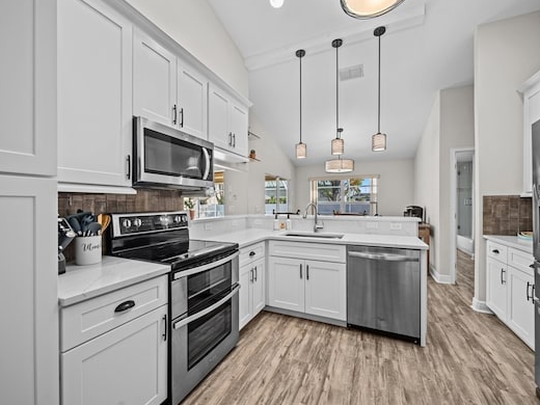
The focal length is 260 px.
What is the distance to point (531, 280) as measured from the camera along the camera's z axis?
2.14 metres

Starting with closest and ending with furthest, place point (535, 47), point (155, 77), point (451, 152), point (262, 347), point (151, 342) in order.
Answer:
1. point (151, 342)
2. point (155, 77)
3. point (262, 347)
4. point (535, 47)
5. point (451, 152)

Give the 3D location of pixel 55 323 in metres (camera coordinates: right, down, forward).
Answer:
(-0.82, 0.46, 0.96)

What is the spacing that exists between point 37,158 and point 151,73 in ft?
3.73

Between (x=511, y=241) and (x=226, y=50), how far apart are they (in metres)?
3.85

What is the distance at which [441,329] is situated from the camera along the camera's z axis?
2.58 m

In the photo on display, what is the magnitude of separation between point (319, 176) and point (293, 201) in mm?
1183

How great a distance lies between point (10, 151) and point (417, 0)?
3.86 metres

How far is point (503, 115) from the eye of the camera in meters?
2.95

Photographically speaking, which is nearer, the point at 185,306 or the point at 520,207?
the point at 185,306

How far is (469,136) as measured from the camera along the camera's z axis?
13.3 feet

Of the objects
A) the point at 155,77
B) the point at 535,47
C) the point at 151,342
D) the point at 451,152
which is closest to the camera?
the point at 151,342

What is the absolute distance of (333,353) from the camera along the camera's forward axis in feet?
7.08

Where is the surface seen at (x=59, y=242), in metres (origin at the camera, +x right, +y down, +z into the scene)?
(-1.10, 0.21, 1.31)

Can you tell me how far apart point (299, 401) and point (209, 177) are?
70.4 inches

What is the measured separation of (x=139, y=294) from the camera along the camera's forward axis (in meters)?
1.30

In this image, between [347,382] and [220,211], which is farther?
[220,211]

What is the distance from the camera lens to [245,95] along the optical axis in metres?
3.90

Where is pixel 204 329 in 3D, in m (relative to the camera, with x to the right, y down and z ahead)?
(-0.46, 0.88, 1.76)

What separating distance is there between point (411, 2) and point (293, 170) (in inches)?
218

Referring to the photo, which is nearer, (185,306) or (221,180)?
(185,306)

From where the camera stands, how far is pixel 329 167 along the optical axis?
4678 mm

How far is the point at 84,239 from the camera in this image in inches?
57.8
